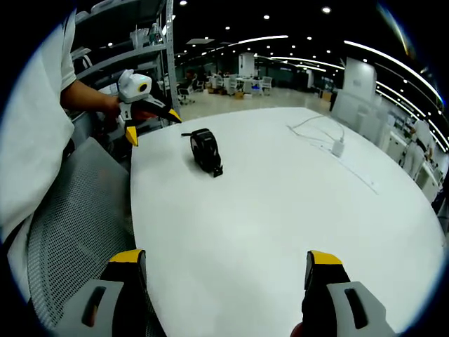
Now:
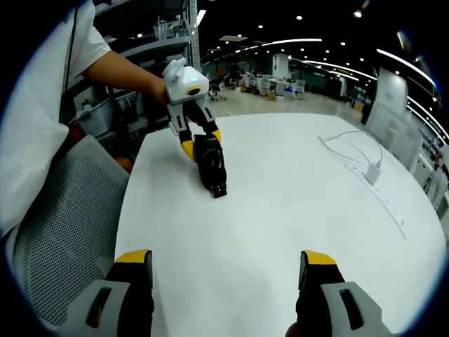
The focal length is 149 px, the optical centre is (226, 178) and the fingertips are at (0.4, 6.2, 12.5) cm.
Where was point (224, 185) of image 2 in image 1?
[220, 166]
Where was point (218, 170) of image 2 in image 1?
[213, 156]
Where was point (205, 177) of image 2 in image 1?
[204, 162]
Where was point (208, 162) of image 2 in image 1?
[208, 148]
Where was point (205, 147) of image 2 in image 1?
[202, 137]
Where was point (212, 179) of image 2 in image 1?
[210, 162]
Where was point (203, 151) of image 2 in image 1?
[201, 140]
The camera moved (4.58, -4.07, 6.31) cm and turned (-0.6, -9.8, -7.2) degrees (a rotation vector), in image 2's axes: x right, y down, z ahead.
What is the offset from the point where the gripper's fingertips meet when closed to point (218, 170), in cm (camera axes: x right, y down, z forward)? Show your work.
Match in image 1: (213, 156)
Lens distortion: small
Corrected for the turn = (213, 156) rotated by (0.6, 9.8, 7.2) degrees = (241, 155)
Parallax in x = 241 - 218 = 23 px
Pixels from centre = 241 - 226 = 15 px
Depth = (focal length · move right - pixels from centre · move ahead) / parallax = (149 · 4.58 - 15 · 6.31) / 23 = (682.42 - 94.65) / 23 = 587.77 / 23 = 25.6 cm
Right of the camera = (x - centre x) · depth / focal length = (218 - 226) · 25.6 / 149 = -1.4 cm
Down from the camera = (y - centre y) · depth / focal length = (170 - 178) · 25.6 / 149 = -1.4 cm
Offset = (right, down, depth) - fingertips = (-1.4, -1.4, 25.6) - (0.4, 6.2, 12.5) = (-1.8, -7.6, 13.1) cm
Between the fingers? no
